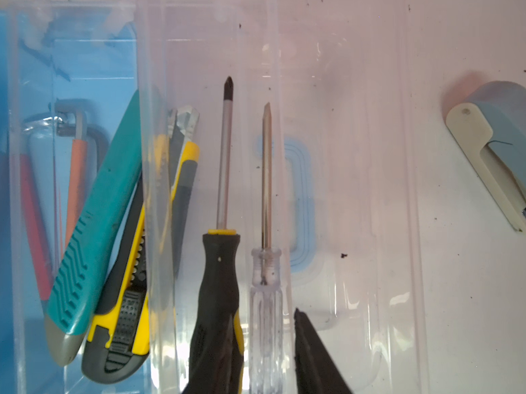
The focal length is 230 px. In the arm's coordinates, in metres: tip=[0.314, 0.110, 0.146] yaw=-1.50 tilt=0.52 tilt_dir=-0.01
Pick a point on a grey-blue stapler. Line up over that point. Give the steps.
Grey-blue stapler: at (484, 121)
Going straight down, the gripper lands at: (251, 257)
Error right in the picture ≈ 0.217 m
Error up in the picture ≈ 0.122 m
Picture right, in the arm's axes = (cos(yaw), sin(yaw)) = (cos(-1.50), sin(-1.50)) = (0.071, -0.997)
Picture up, in the arm's axes = (-sin(yaw), cos(yaw)) = (0.997, 0.071)
Move = error right * picture right + error up * picture up = 0.217 * (0.071, -0.997) + 0.122 * (0.997, 0.071) = (0.137, -0.208) m
New position = tip + move = (0.314, 0.110) + (0.137, -0.208) = (0.451, -0.098) m
Length of the move = sqrt(0.137^2 + (-0.208)^2) = 0.249 m
Lined up to begin with (within 0.02 m)? 0.249 >= 0.02, so no
